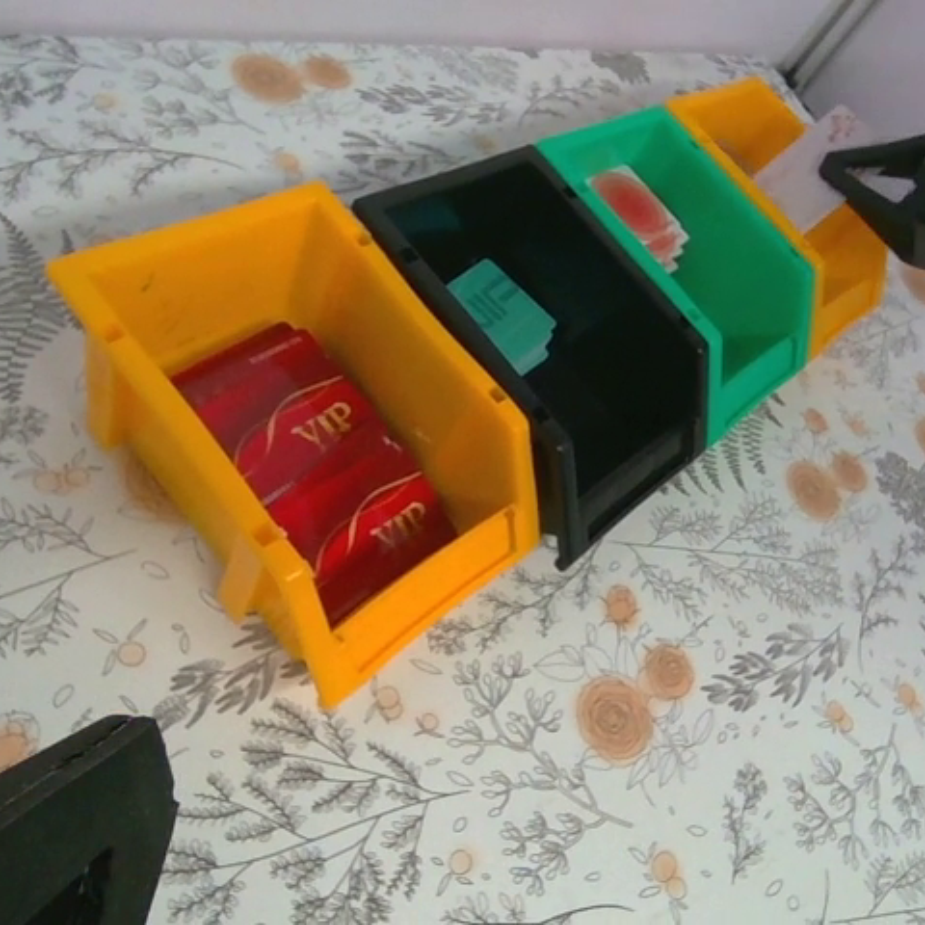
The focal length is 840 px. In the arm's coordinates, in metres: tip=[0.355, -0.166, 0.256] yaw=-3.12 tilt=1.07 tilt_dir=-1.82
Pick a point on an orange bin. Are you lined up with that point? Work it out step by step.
Orange bin: pixel (185, 288)
Going straight down, the gripper lands at: (251, 915)
Offset right in the picture ≈ -0.072 m
Offset up in the picture ≈ 0.214 m
Picture right, in the arm's axes = (cos(yaw), sin(yaw)) = (cos(-3.12), sin(-3.12)) = (-1.000, -0.022)
Picture up, in the arm's axes = (-sin(yaw), cos(yaw)) = (0.022, -1.000)
Move = offset right * picture right + offset up * picture up = -0.072 * (-1.000, -0.022) + 0.214 * (0.022, -1.000) = (0.077, -0.212) m
Goal = tip + move = (0.355, -0.166) + (0.077, -0.212) = (0.432, -0.378) m
Distance to move = sqrt(0.077^2 + (-0.212)^2) = 0.226 m
Lined up (within 0.02 m)? 0.226 >= 0.02, so no
